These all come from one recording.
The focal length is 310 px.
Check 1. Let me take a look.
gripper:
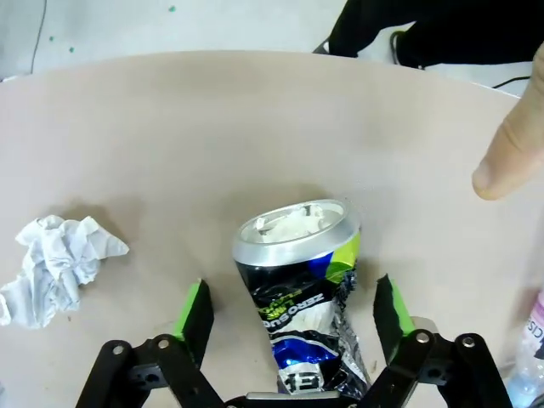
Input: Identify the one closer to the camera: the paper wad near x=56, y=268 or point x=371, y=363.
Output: The paper wad near x=56, y=268
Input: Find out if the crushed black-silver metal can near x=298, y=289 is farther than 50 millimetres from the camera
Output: Yes
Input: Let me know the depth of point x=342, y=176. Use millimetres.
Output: 137 millimetres
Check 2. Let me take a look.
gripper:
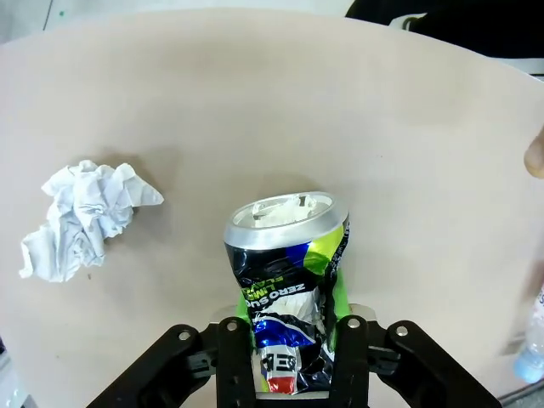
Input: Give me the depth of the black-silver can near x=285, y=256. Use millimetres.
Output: 104 millimetres
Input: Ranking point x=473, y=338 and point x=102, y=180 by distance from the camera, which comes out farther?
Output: Point x=473, y=338
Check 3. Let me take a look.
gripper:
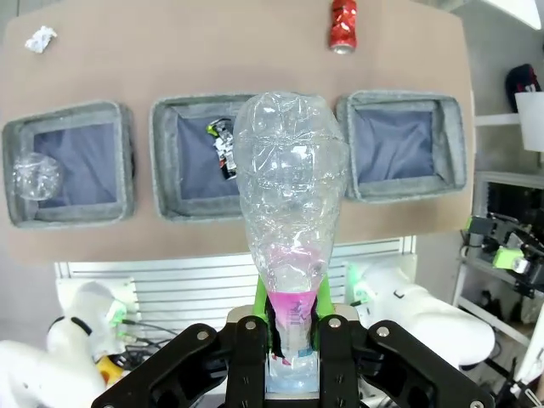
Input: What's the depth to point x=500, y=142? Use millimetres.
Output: 1741 millimetres
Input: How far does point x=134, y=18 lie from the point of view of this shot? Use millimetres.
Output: 508 millimetres
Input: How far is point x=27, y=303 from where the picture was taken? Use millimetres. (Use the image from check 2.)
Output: 163 millimetres
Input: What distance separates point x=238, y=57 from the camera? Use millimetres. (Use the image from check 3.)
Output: 563 millimetres
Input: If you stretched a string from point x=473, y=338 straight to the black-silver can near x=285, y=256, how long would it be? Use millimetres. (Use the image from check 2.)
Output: 177 millimetres
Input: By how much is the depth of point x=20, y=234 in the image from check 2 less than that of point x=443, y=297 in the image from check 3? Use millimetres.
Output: 1702 millimetres
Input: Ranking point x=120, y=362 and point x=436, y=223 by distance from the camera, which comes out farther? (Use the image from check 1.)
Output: Point x=436, y=223
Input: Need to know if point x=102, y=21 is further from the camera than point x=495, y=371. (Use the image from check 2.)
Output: No
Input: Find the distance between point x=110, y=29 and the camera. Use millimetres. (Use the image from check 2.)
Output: 119 millimetres
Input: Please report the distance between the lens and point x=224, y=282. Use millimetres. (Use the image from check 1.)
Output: 147 millimetres
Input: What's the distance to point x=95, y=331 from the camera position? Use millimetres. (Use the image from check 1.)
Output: 153 millimetres
